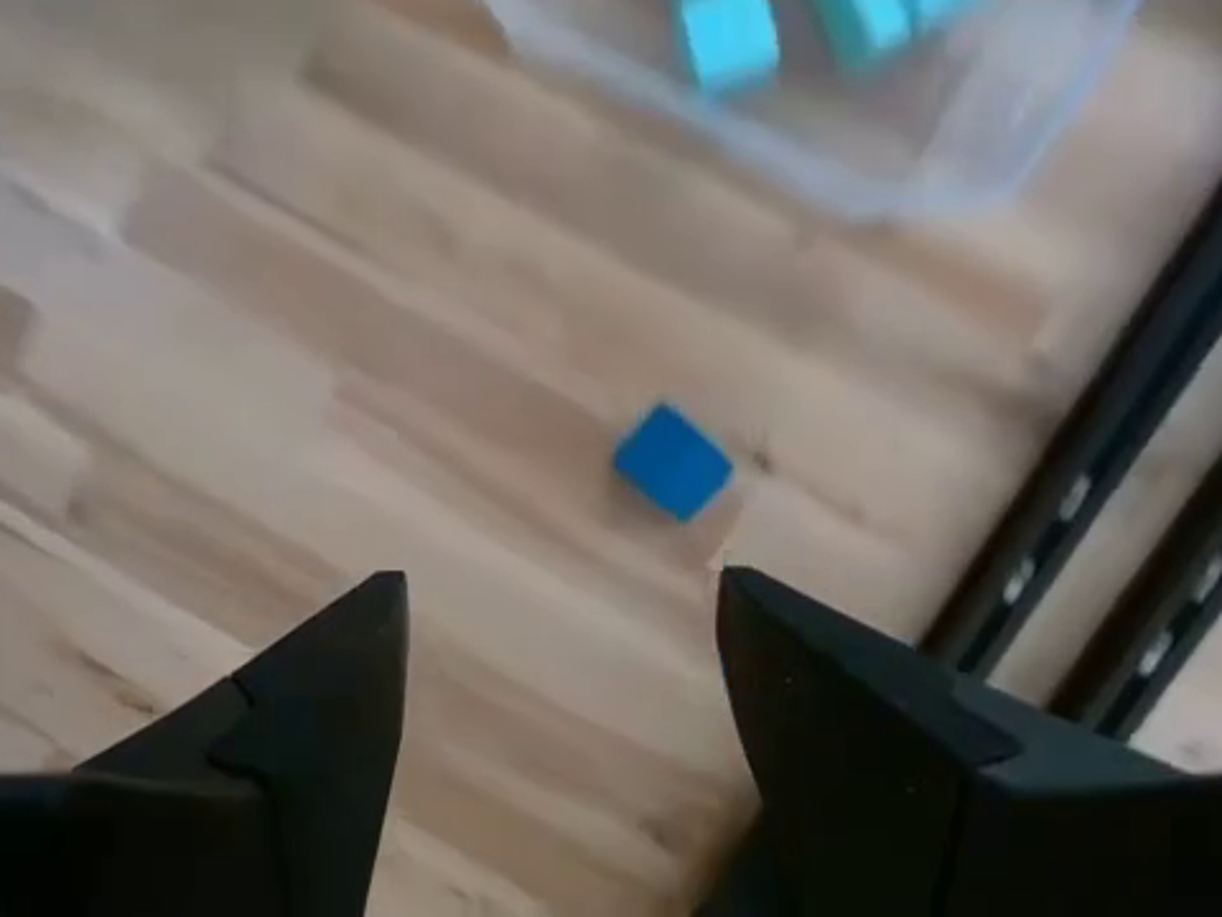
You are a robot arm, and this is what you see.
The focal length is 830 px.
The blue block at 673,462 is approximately 4.0 centimetres in width.
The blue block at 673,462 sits 32.1 centimetres from the camera.
